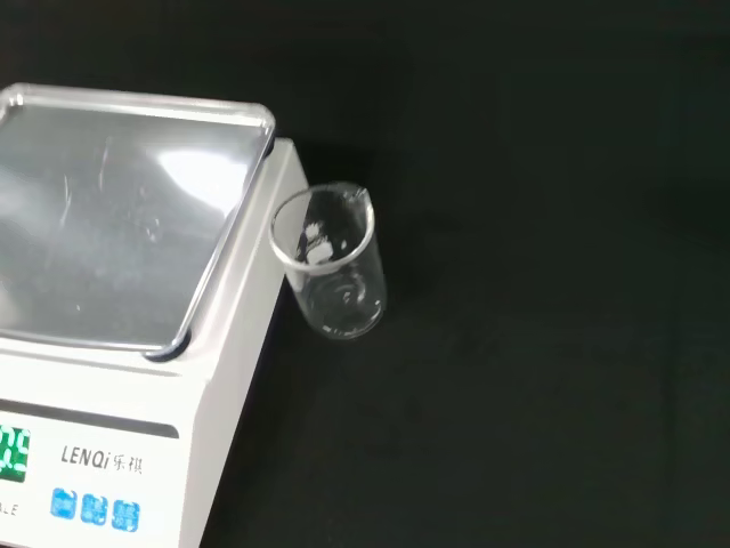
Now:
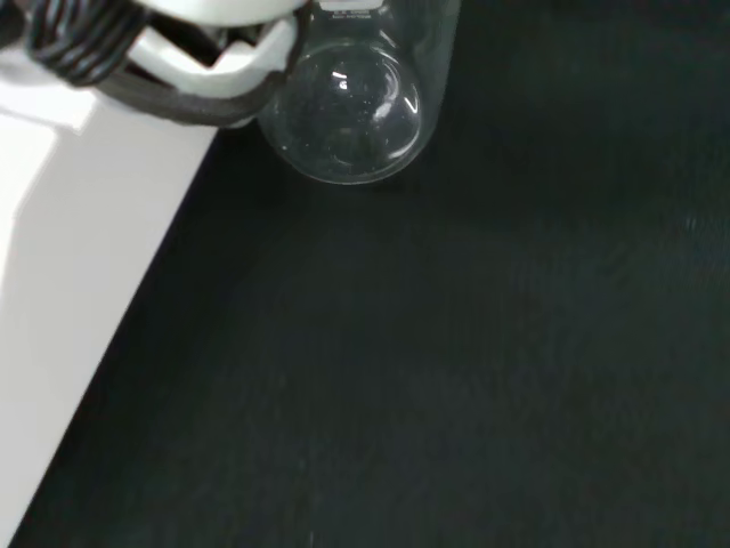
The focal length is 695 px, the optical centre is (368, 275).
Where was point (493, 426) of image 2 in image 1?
[407, 478]
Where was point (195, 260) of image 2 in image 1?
[257, 415]
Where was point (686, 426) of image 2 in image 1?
[497, 466]
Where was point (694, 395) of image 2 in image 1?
[500, 450]
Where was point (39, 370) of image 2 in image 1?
[201, 478]
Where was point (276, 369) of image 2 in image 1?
[303, 464]
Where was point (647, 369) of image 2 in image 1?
[478, 440]
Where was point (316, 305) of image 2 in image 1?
[318, 430]
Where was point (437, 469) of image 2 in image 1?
[383, 502]
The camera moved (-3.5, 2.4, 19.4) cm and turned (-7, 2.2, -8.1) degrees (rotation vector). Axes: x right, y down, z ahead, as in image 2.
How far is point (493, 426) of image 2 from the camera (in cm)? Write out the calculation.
Same point in image 1: (407, 478)
Lens distortion: small
Without the rotation = (407, 478) rotated by (7, -2.2, 8.1) degrees = (357, 390)
Shift in x = 357 - 493 = -136 px
Pixels from centre = 357 - 368 = -11 px
Depth = (focal length * move right - pixels from centre * move ahead) / shift = (695 * (-3.5) - (-11) * 19.4) / (-136) = (-2432.5 - (-213.4)) / (-136) = -2219.1 / (-136) = 16.3 cm
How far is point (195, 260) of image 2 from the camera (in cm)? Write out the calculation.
Same point in image 1: (257, 415)
Lens distortion: small
Without the rotation = (257, 415) rotated by (7, -2.2, 8.1) degrees = (219, 311)
Shift in y = 311 - 260 = 51 px
Pixels from centre = 311 - 275 = 36 px
Depth = (focal length * move down - pixels from centre * move ahead) / shift = (695 * 2.4 - 36 * 19.4) / 51 = (1668 - 698.4) / 51 = 969.6 / 51 = 19.0 cm
